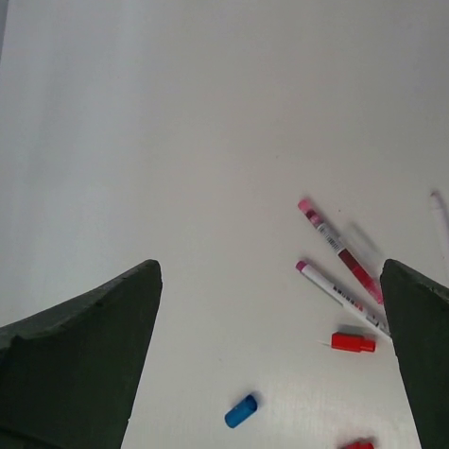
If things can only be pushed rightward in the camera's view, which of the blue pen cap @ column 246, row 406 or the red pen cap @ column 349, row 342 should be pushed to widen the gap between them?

the red pen cap

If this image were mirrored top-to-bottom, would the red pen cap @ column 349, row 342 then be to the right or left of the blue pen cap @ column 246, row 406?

right

